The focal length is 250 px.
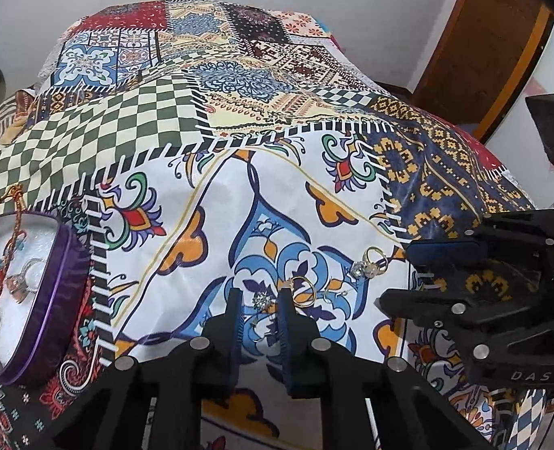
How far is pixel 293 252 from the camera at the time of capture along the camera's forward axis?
140 millimetres

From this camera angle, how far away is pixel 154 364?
6.4cm

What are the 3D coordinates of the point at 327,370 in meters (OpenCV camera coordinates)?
(0.016, 0.044, 0.066)

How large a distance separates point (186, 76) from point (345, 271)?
8.74 inches

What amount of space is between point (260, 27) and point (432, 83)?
5.812ft

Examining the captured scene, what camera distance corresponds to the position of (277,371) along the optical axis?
0.338ft

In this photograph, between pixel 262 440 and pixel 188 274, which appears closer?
pixel 262 440

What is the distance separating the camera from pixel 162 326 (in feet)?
0.338

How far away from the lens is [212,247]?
0.420 ft

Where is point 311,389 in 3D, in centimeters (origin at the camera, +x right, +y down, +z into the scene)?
(1.2, 5.1, 6.4)

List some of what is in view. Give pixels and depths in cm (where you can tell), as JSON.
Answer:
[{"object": "wooden door", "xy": [483, 55]}, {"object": "purple oval tin", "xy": [71, 297], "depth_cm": 9.0}, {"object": "small sparkly flower stud", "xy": [263, 300], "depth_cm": 12.5}, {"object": "clear stone", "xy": [369, 267]}, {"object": "plain gold ring", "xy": [304, 289]}, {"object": "quilt", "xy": [261, 94], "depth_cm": 20.4}]

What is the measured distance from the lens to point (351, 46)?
1.367 metres

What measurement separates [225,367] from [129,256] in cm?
8.6

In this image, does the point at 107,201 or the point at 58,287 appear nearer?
the point at 58,287

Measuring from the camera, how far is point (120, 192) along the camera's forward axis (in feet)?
0.410

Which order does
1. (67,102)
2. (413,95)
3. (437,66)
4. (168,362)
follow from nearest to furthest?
(168,362) → (67,102) → (437,66) → (413,95)

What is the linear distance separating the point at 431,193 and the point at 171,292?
0.665ft

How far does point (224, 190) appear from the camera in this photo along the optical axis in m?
0.133
